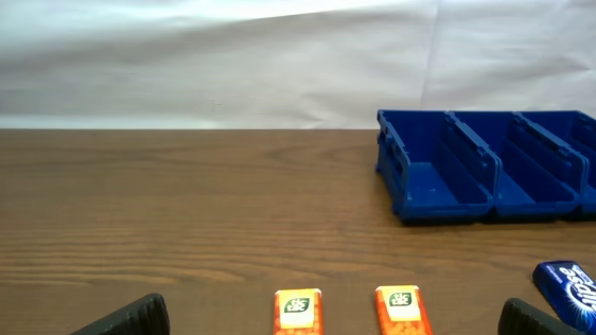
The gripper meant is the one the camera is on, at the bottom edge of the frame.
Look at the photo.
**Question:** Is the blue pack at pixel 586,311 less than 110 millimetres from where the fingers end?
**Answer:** No

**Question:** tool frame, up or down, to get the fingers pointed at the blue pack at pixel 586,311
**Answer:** Down

